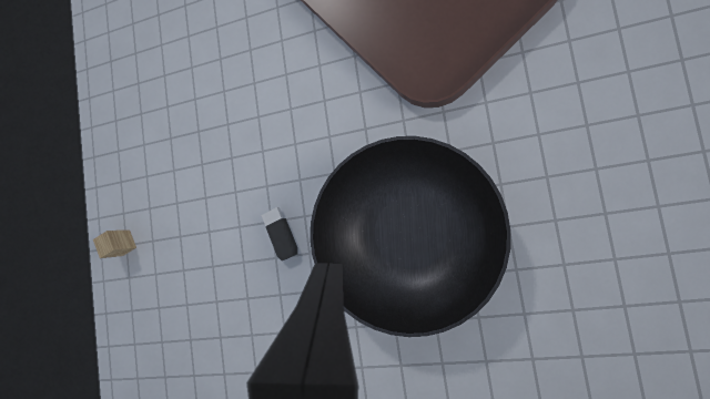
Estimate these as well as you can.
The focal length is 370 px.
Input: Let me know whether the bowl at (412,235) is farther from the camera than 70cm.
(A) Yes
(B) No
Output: (B) No
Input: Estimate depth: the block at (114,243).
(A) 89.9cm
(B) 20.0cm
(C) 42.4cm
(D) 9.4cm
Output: (C) 42.4cm
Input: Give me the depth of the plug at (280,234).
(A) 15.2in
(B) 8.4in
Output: (A) 15.2in
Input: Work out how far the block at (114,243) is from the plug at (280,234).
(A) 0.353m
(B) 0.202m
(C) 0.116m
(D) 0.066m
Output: (B) 0.202m
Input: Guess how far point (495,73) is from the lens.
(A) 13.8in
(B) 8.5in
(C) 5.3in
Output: (A) 13.8in
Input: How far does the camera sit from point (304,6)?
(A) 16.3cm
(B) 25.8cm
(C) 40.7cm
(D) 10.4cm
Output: (C) 40.7cm
